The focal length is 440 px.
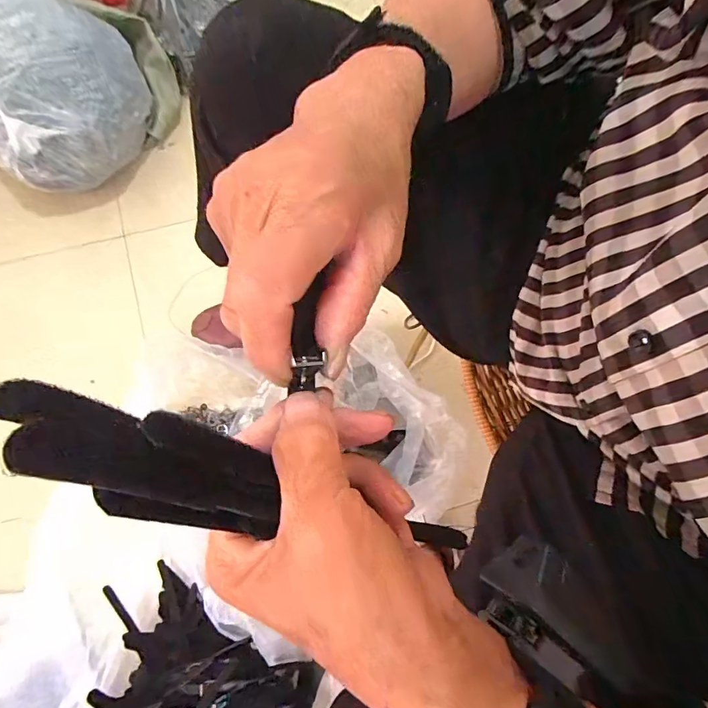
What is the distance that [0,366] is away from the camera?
2.246 feet

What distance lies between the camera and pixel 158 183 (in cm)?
84.7

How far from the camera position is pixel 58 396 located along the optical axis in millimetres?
140

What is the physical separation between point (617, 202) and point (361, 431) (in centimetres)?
18.1

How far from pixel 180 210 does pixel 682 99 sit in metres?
0.788

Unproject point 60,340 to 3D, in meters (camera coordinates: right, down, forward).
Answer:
(-0.481, -0.016, 0.724)

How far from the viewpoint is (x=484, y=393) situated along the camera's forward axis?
1.416 ft

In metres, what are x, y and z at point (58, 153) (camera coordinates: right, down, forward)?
(-0.455, -0.301, 0.711)

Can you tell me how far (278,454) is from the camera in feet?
0.468

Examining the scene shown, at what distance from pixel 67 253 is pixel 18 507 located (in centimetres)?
42.1

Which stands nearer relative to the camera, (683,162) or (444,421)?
(683,162)

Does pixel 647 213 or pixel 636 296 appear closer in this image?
pixel 636 296

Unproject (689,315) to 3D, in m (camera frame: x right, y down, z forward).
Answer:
(0.137, -0.014, 0.185)

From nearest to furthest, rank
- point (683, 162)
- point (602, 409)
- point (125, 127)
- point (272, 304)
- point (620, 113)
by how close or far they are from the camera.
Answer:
point (272, 304), point (683, 162), point (620, 113), point (602, 409), point (125, 127)

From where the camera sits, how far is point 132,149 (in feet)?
2.571

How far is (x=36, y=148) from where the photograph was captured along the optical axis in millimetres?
703

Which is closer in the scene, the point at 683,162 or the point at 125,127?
the point at 683,162

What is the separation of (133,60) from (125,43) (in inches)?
0.99

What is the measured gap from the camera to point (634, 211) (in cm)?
22.7

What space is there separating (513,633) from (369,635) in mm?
88

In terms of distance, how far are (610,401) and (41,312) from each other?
2.657ft

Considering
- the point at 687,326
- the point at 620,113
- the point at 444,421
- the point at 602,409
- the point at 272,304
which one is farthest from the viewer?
the point at 444,421

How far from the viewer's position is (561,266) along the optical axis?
1.035 ft
